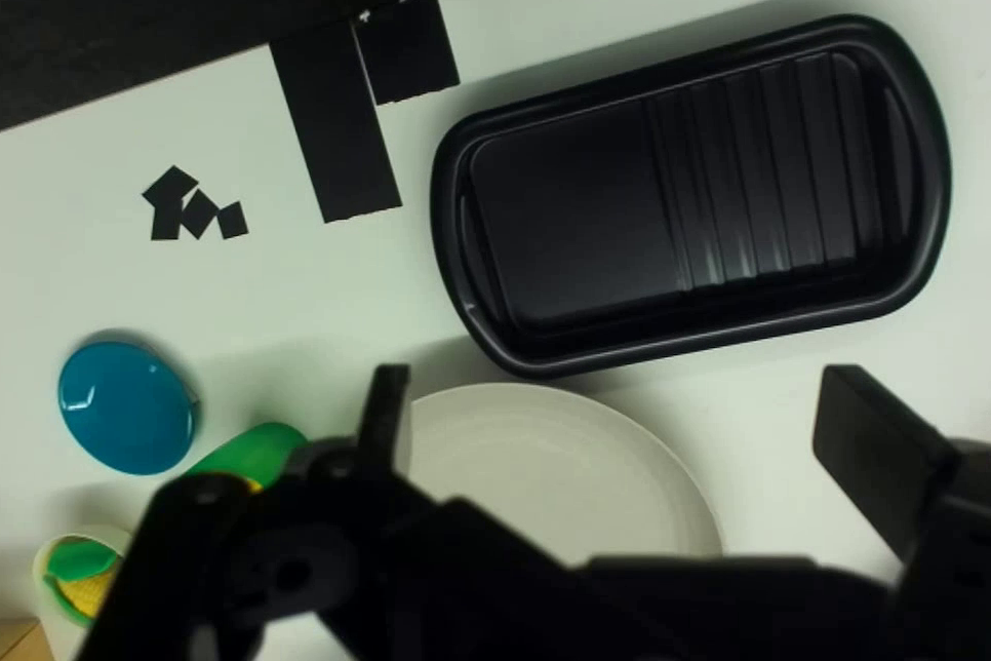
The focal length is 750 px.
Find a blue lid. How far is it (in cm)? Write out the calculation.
Position in the image: (125, 397)
Edge pixels: (70, 357), (182, 457)
Apparent span = √((182 − 70)² + (457 − 357)²) = 150 px
Real span ≈ 9.8 cm
Depth = focal length × real span / apparent span = 750 × 9.8 / 150 = 49.0 cm
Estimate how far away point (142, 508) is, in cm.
53.5
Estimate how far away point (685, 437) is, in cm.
45.3
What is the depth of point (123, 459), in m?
0.514
